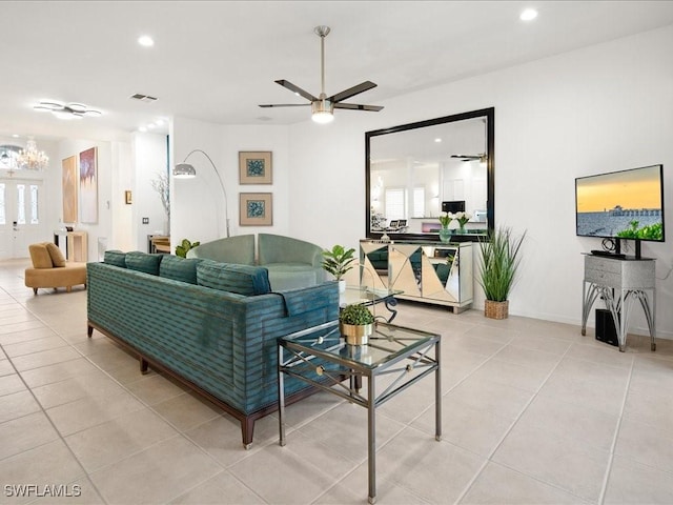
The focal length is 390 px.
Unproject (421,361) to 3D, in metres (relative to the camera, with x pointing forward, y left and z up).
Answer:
(1.97, -0.43, -0.55)

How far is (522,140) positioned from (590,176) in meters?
0.90

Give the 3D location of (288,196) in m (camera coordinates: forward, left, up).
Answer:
(7.27, 0.89, 1.05)

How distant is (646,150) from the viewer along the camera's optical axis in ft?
12.0

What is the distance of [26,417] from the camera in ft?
7.48

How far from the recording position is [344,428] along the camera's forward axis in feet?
7.00

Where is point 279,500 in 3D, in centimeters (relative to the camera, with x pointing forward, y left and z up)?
(159, 23, -101)

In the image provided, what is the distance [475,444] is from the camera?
1970 mm

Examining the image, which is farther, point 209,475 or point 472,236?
point 472,236

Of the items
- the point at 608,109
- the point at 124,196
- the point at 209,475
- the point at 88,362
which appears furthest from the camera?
the point at 124,196

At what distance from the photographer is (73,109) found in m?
5.98

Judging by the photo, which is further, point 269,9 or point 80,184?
point 80,184

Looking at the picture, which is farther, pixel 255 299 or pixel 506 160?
pixel 506 160

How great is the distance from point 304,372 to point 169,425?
2.61 ft

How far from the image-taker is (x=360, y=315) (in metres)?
1.94

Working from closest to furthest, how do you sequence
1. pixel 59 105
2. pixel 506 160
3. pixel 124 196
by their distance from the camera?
pixel 506 160 < pixel 59 105 < pixel 124 196

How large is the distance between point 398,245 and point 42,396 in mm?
3909

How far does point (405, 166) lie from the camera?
218 inches

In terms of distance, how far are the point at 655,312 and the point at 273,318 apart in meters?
3.60

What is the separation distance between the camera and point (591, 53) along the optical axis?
3.93 metres

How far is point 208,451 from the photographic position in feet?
6.32

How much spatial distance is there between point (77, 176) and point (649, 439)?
38.1 ft

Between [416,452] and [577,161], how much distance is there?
11.7ft
